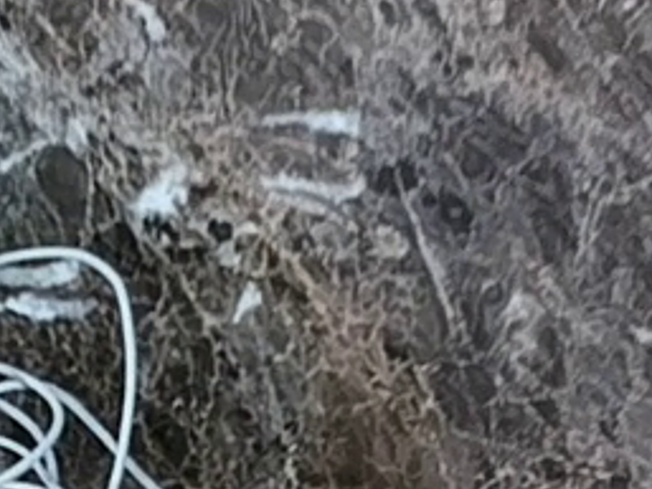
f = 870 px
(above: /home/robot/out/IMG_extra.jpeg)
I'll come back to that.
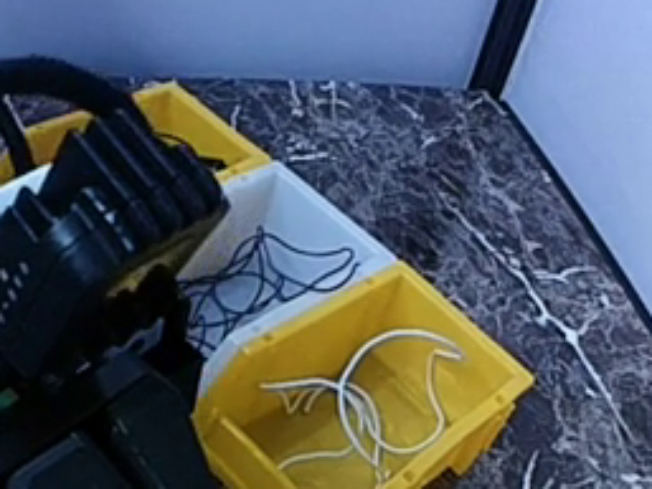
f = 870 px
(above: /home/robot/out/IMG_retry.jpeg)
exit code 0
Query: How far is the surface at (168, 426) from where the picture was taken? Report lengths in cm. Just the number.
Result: 19.9
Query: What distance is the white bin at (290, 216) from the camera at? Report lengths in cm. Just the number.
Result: 61.2
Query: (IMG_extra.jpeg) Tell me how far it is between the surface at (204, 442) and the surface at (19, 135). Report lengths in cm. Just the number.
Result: 8.2
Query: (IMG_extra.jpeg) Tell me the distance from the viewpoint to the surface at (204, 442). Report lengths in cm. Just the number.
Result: 18.1
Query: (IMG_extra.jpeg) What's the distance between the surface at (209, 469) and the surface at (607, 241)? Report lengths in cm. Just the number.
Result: 11.5
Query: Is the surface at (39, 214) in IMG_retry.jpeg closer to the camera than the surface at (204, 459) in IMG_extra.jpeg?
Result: yes
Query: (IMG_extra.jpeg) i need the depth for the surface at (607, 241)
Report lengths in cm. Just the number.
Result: 21.7
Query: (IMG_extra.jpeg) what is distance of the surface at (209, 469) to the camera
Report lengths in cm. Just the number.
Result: 18.0
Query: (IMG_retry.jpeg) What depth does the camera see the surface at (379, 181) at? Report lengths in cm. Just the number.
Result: 77.4
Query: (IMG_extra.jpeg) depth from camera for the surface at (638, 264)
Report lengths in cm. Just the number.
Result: 21.7
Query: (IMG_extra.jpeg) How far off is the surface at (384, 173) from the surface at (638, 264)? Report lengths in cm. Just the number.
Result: 7.1
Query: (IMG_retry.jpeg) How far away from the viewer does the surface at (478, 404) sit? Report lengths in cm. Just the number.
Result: 54.3
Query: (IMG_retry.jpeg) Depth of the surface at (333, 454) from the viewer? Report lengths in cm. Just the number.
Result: 52.4
